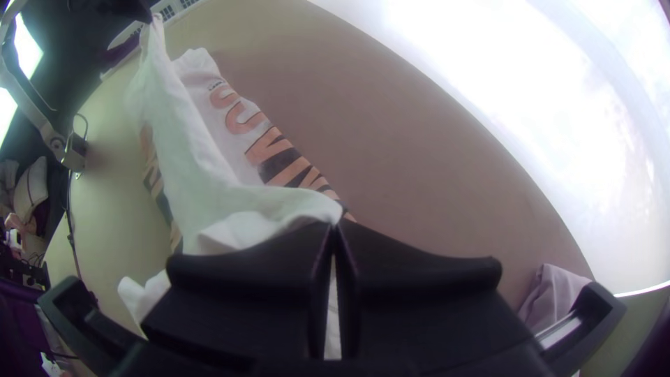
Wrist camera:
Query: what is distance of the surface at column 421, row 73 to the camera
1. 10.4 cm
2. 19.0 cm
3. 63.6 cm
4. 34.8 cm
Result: 4. 34.8 cm
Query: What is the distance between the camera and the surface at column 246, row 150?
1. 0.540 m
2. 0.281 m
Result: 2. 0.281 m
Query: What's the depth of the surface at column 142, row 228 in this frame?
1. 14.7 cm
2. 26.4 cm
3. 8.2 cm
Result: 2. 26.4 cm
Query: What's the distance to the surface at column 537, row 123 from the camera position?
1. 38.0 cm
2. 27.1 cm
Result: 1. 38.0 cm
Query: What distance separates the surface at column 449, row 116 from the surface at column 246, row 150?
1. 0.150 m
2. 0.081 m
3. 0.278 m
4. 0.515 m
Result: 3. 0.278 m
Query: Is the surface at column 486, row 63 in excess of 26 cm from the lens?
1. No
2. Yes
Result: 2. Yes
